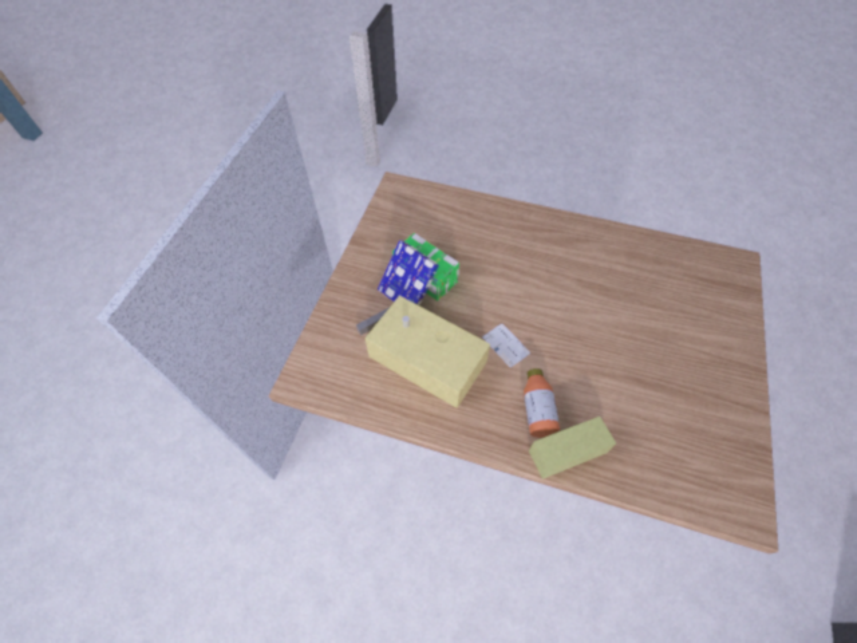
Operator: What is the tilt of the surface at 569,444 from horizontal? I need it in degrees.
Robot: roughly 0 deg
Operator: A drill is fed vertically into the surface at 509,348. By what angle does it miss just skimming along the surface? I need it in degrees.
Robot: roughly 90 deg
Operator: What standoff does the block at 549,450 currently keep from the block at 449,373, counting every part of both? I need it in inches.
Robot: roughly 6 in
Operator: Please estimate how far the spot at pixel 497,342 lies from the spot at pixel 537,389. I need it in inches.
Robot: roughly 6 in
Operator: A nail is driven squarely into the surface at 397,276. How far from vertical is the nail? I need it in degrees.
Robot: roughly 50 deg
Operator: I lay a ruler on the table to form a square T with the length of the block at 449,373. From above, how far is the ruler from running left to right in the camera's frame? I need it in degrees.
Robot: roughly 58 deg
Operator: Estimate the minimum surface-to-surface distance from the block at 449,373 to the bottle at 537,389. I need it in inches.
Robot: roughly 3 in
